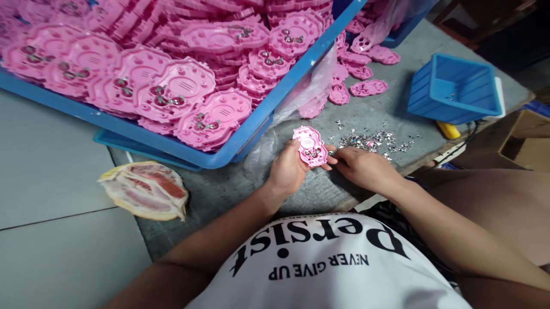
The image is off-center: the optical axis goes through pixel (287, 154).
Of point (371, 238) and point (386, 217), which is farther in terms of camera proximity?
point (386, 217)

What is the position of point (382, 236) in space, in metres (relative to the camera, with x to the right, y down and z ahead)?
(0.116, 0.132, 0.165)

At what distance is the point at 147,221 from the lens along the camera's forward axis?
26.9 centimetres

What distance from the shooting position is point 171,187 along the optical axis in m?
0.25

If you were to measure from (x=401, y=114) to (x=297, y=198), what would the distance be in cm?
36.5

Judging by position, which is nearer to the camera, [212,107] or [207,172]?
[212,107]

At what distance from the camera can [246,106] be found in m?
0.16

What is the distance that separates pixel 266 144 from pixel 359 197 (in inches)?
9.44

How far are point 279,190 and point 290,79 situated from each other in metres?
0.20

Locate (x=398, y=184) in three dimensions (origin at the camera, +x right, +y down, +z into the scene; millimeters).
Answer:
(162, 58, 198)

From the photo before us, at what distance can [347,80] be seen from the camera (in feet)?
1.15

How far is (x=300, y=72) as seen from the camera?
17.3cm

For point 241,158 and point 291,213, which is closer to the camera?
point 241,158

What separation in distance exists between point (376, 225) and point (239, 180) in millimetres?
249

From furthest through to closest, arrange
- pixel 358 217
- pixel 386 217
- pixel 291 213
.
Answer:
1. pixel 386 217
2. pixel 291 213
3. pixel 358 217

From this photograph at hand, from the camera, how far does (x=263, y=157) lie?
0.863ft

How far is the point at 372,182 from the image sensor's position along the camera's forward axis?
209mm

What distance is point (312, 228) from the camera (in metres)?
0.18

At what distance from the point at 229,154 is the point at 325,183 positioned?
21.4 centimetres

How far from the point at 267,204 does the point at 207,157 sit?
132mm

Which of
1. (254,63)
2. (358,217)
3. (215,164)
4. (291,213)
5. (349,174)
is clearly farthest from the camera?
(291,213)

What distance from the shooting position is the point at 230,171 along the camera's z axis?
289 millimetres

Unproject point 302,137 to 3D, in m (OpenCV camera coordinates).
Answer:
(0.028, -0.042, 0.248)
